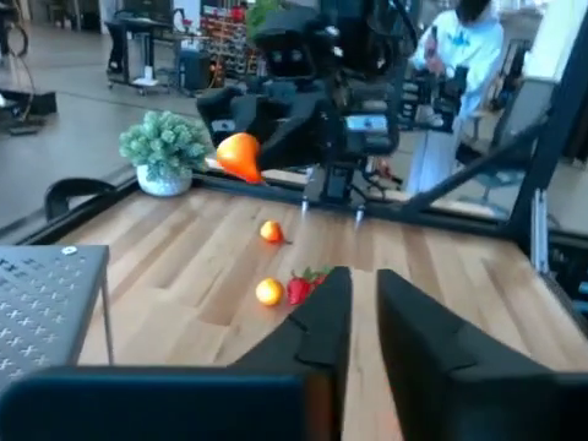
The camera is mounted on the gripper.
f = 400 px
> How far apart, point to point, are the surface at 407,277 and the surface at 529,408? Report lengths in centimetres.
About 57.3 cm
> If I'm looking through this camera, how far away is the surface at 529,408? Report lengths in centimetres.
About 3.8 cm
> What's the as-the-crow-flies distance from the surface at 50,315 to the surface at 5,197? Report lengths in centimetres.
About 288.7 cm
